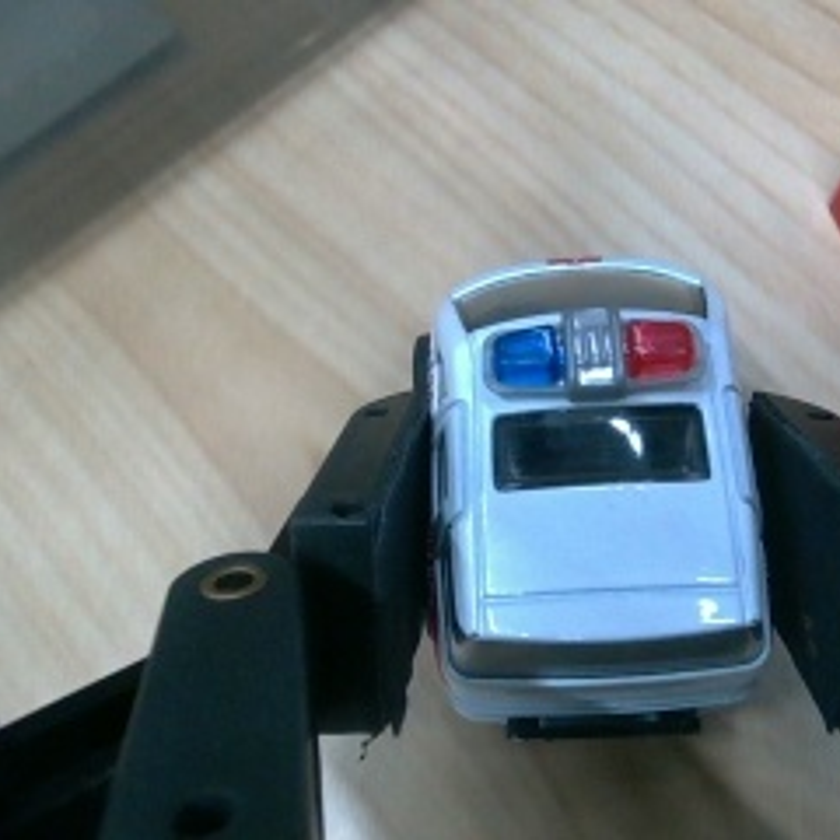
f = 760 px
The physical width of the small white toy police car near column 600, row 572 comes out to 0.03 m.
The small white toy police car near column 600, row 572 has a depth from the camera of 0.07 m.
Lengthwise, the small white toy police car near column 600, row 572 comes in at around 0.05 m.
